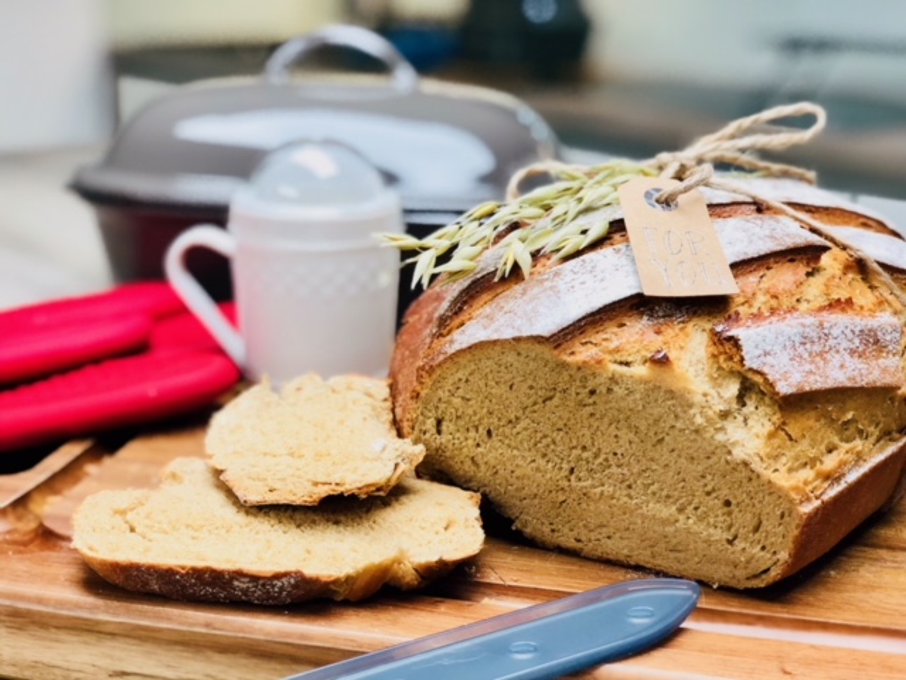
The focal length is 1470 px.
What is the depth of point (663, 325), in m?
0.55
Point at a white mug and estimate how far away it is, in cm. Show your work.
Pixel: (303, 268)
Endpoints: (278, 384), (329, 143)
Size in pixels = sqrt((329 - 278)^2 + (384 - 143)^2) = 246 px
True size ≈ 12.0 cm
Depth = focal length * true size / size in pixels = 1470 * 12.0 / 246 = 71.7 cm
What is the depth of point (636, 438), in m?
0.55
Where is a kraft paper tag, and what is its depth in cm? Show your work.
Pixel: (674, 242)
Endpoints: (630, 180), (711, 293)
Size in pixels = sqrt((711 - 630)^2 + (293 - 180)^2) = 139 px
True size ≈ 5.3 cm
Depth = focal length * true size / size in pixels = 1470 * 5.3 / 139 = 56.1 cm
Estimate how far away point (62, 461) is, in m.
0.64
